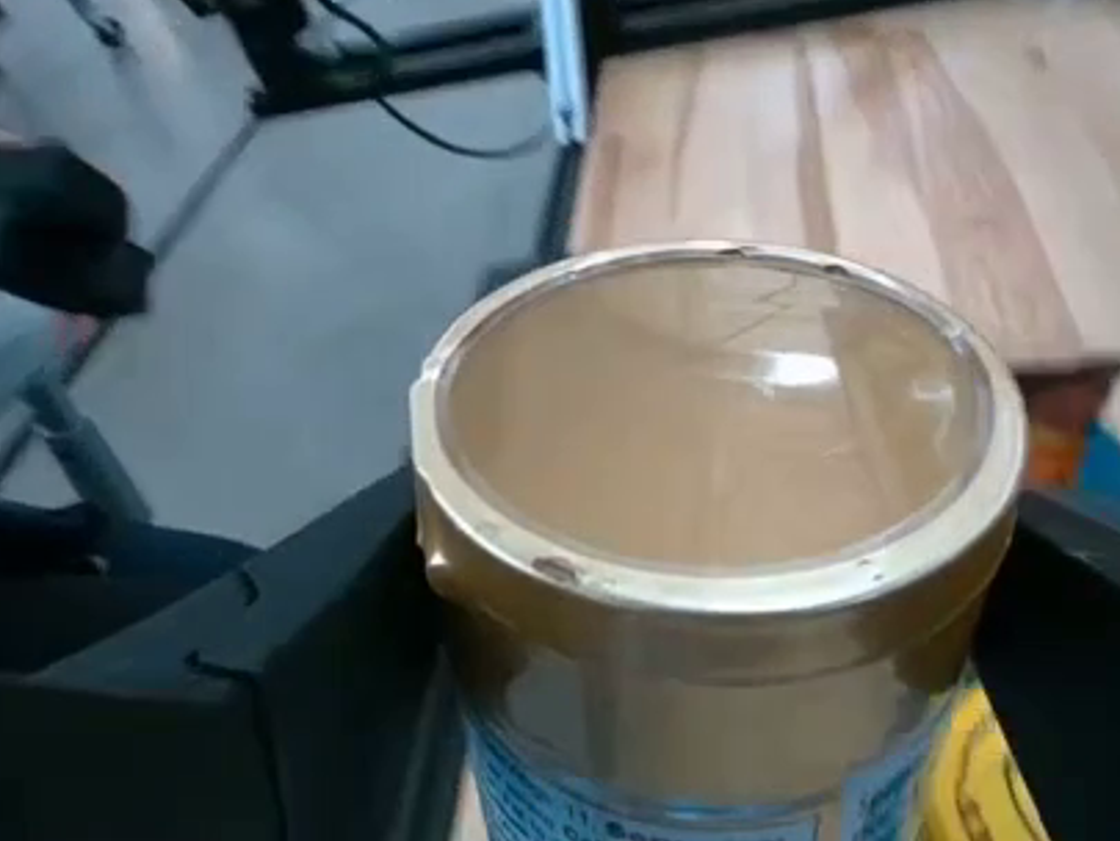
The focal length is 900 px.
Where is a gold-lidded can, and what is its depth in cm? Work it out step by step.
Pixel: (717, 499)
Edges: (427, 562), (1010, 535)
Apparent size = √((1010 - 427)² + (562 - 535)²) = 584 px
Physical size ≈ 5.1 cm
Distance = focal length × physical size / apparent size = 900 × 5.1 / 584 = 7.9 cm
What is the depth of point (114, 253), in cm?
39.8
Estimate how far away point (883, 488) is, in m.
0.082
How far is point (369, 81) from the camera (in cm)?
69.2
